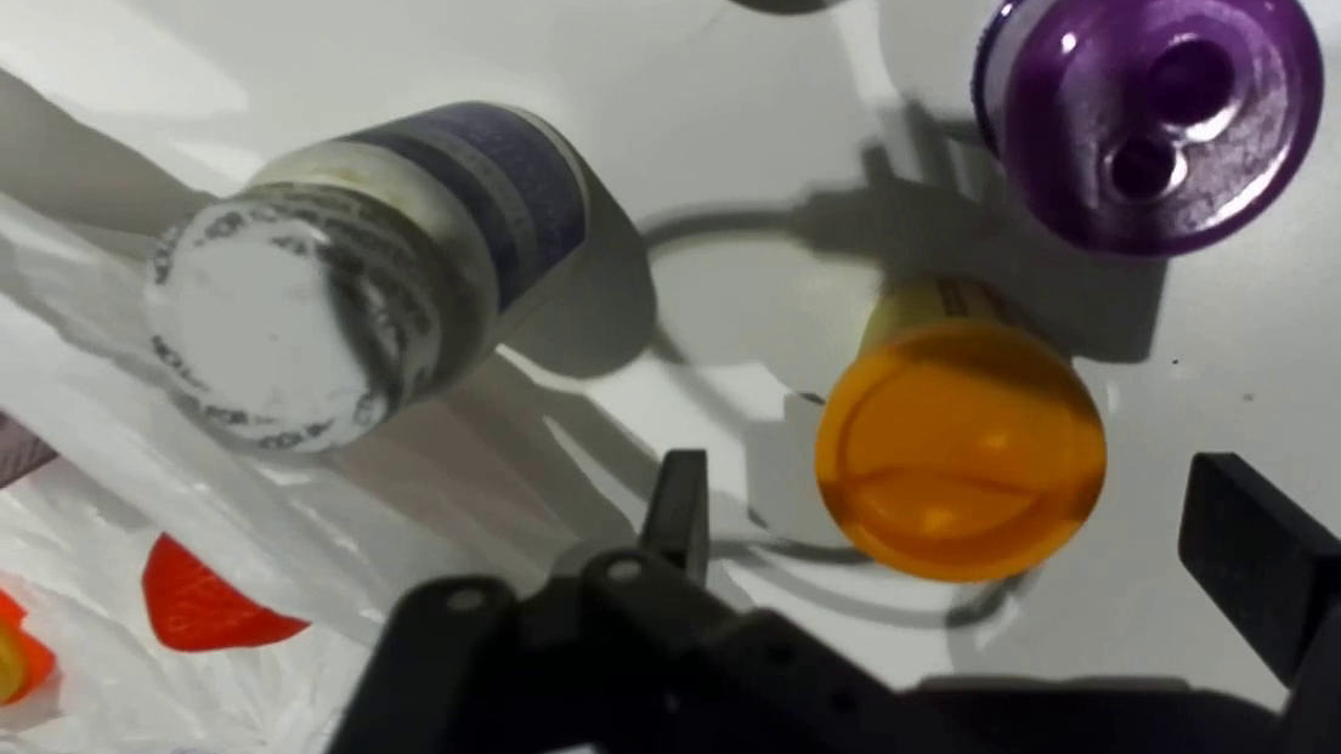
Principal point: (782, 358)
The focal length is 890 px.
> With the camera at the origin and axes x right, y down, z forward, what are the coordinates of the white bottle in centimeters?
-5.9, -1.1, 12.6
